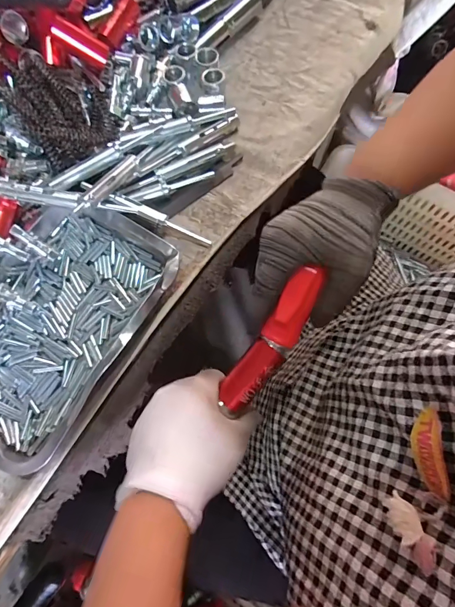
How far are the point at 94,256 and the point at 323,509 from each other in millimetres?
326

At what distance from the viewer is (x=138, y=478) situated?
23.5 centimetres

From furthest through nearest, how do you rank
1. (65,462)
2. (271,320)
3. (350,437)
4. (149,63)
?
(149,63)
(65,462)
(271,320)
(350,437)

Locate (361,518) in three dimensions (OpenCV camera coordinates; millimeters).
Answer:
(74, 119, 200)

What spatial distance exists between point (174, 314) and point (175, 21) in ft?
1.309

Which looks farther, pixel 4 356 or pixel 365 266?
pixel 4 356

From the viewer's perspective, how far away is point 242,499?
1.388 feet

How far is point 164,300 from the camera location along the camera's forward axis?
37.7 cm

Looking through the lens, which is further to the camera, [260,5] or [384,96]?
[384,96]

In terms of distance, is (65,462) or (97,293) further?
(97,293)

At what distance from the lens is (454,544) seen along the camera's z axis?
158 millimetres

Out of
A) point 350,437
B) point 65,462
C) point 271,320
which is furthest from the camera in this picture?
point 65,462

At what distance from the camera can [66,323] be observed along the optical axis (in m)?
0.370

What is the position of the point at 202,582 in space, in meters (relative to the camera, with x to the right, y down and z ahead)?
(-0.032, 0.348, 0.443)

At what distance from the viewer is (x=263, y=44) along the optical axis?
0.506 m

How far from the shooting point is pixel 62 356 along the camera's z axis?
1.178ft

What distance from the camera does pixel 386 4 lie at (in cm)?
53.2

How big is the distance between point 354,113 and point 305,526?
0.754 m

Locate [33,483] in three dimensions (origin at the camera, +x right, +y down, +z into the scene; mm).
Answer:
(-179, 165, 322)

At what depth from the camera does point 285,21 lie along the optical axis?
20.53 inches

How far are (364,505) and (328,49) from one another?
1.802ft

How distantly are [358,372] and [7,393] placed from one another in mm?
322

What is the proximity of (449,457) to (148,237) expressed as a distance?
1.012 feet
